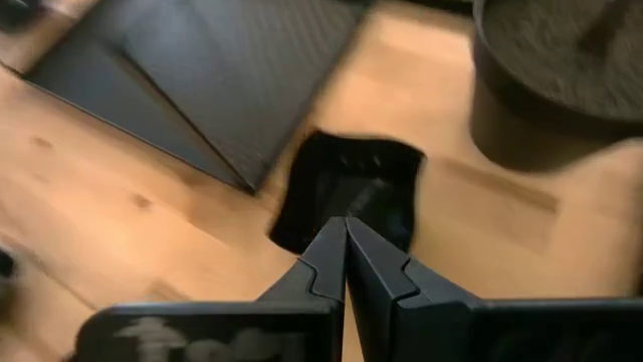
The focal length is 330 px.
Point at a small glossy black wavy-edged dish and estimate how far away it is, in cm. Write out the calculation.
Position in the image: (354, 174)
Edges: (287, 188), (414, 207)
Size in pixels = √((414 − 287)² + (207 − 188)²) = 128 px
Actual size ≈ 9.4 cm
Depth = focal length × actual size ÷ size in pixels = 330 × 9.4 ÷ 128 = 24.2 cm
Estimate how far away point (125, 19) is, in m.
0.372
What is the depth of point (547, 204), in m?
0.216
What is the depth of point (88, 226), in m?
0.271
